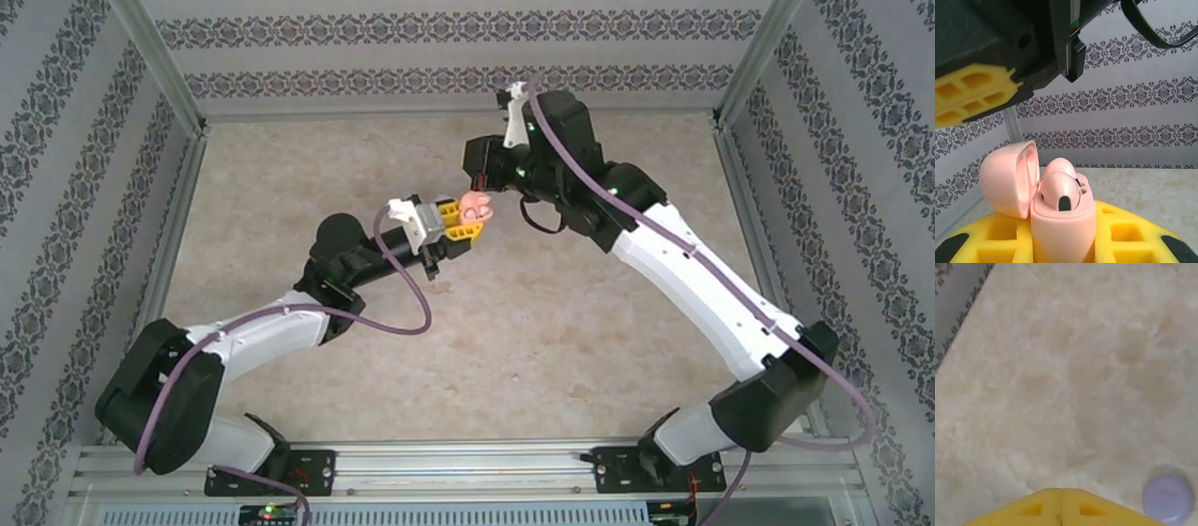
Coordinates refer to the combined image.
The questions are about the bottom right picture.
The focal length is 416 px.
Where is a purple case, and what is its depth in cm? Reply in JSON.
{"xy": [1169, 497], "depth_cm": 39.9}
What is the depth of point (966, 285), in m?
0.831
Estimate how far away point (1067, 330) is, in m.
0.605
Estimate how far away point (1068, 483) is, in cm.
48.4
